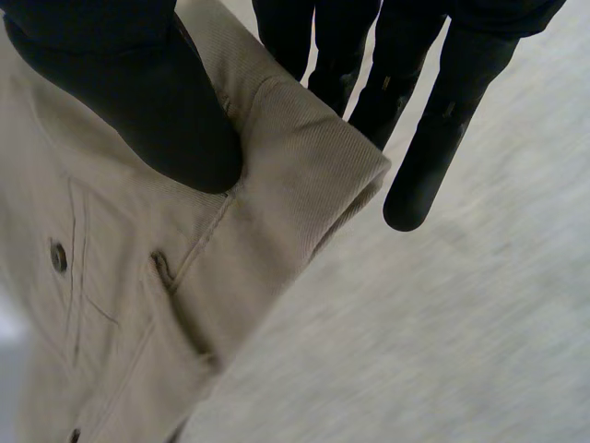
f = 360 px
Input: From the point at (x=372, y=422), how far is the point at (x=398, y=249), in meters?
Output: 0.244m
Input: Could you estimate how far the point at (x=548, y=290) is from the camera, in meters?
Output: 0.522m
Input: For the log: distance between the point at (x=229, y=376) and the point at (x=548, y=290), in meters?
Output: 0.478m
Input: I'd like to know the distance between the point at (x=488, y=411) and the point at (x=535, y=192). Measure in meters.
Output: 0.329m
